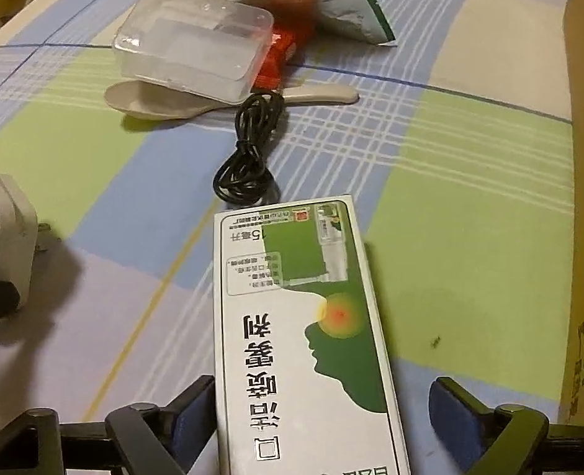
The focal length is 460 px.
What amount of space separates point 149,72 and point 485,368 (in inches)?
9.67

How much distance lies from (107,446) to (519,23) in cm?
38.1

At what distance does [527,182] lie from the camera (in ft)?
0.721

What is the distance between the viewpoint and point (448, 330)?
17.9 cm

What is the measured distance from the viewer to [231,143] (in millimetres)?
260

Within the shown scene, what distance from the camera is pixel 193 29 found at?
0.925ft

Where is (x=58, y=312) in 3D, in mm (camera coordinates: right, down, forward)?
(-116, 35, 207)

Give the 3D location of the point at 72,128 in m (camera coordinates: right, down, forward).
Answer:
(-0.154, -0.078, 0.295)

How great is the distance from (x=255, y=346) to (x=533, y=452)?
0.096 m

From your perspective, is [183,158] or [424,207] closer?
[424,207]

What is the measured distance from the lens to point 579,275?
0.567 ft

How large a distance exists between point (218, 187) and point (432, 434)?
0.149 metres

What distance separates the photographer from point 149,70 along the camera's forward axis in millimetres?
267

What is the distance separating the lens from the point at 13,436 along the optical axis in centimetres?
7.0

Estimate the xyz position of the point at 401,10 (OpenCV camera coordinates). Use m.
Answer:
(0.082, -0.180, 0.330)

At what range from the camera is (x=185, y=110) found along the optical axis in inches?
10.83

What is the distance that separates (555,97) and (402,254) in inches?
6.52

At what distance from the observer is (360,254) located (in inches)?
6.57

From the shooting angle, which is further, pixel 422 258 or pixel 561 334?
pixel 422 258

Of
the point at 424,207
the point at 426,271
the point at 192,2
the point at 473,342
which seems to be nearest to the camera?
the point at 473,342

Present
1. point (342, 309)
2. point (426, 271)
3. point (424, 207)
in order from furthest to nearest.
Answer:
point (424, 207) > point (426, 271) > point (342, 309)

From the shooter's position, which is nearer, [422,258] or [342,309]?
[342,309]

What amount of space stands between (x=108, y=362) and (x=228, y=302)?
7.1 cm
